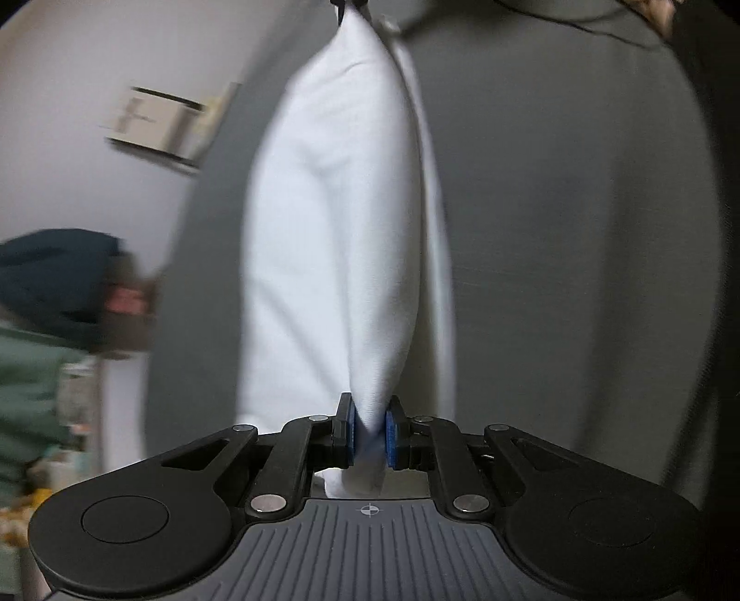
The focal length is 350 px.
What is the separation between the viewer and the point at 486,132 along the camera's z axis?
20.9 centimetres

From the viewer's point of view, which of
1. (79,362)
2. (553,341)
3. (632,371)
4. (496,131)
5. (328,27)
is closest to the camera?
(632,371)

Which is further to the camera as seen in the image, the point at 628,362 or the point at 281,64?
the point at 281,64

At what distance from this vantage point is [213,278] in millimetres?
526

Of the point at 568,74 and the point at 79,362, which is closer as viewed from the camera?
the point at 568,74

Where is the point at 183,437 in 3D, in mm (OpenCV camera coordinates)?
(-332, 206, 521)

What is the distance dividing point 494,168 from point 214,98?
1.96m

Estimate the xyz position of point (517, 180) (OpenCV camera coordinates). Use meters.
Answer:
(0.092, -0.088, 0.188)

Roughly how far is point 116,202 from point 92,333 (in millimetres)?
781

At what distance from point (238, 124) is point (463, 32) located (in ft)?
1.94

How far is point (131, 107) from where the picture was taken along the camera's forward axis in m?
1.29

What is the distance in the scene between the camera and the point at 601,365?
140mm

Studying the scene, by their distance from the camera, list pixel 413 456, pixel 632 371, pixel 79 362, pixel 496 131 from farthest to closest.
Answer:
pixel 79 362, pixel 496 131, pixel 632 371, pixel 413 456

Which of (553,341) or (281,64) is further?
(281,64)

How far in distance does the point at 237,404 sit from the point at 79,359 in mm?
1335

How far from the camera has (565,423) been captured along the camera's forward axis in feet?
0.48

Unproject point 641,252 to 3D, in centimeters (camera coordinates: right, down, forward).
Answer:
(13.7, -3.5, 13.1)

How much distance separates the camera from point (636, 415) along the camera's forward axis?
0.12 m

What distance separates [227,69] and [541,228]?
2.30m

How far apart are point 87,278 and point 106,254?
6.08 inches

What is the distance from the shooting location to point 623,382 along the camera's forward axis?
0.427 ft

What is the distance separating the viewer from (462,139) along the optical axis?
0.733ft

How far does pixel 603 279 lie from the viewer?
0.15m
